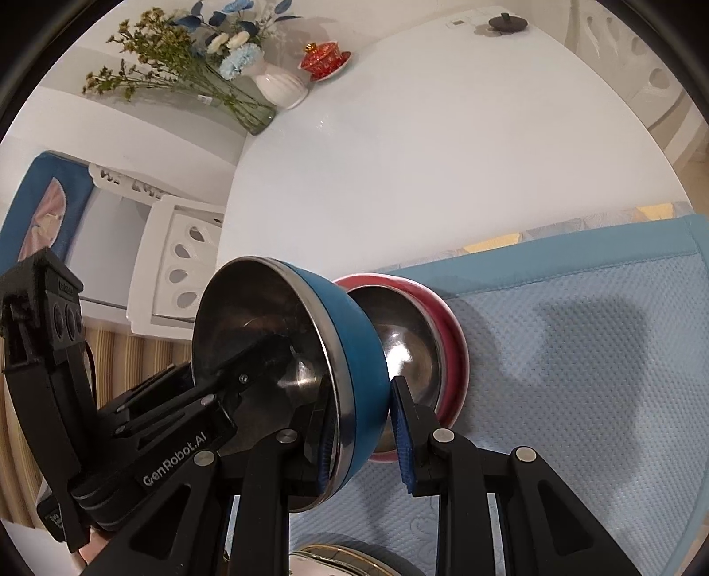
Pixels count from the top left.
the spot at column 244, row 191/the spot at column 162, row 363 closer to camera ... The spot at column 244, row 191
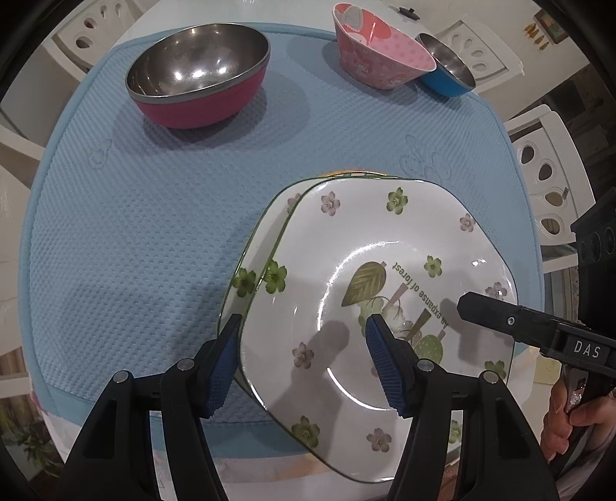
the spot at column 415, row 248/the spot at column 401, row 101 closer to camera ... The spot at column 415, row 248
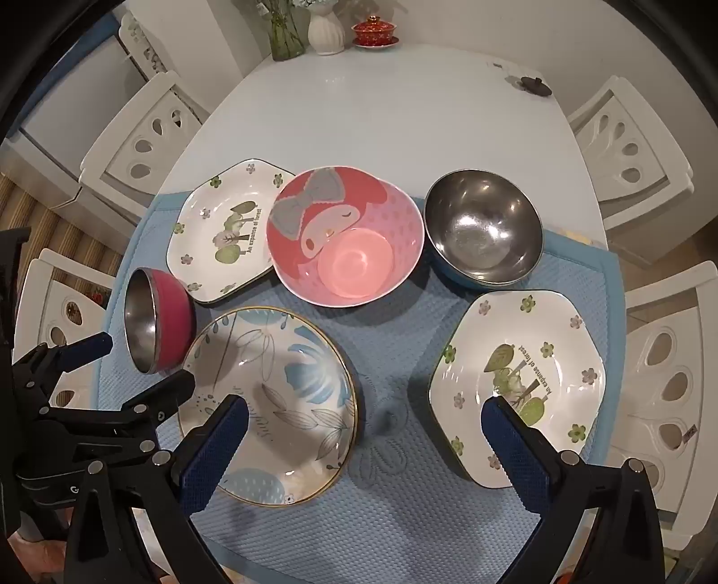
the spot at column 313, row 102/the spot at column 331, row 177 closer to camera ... The spot at column 331, row 177
